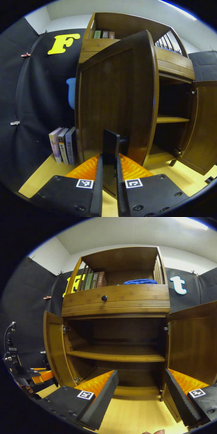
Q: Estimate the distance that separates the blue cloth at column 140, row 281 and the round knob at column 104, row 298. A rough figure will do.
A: 0.24 metres
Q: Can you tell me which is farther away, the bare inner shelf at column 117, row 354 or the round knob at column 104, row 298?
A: the bare inner shelf
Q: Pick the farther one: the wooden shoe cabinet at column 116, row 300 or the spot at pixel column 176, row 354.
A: the wooden shoe cabinet at column 116, row 300
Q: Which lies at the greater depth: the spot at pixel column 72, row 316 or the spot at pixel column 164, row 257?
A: the spot at pixel column 164, row 257
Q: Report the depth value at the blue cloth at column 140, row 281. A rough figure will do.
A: 0.46 metres
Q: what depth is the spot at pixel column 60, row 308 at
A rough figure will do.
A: 1.01 metres
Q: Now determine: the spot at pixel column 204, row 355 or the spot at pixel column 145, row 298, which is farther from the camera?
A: the spot at pixel column 145, row 298
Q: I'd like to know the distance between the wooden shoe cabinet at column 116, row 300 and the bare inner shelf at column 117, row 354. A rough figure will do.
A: 0.32 metres
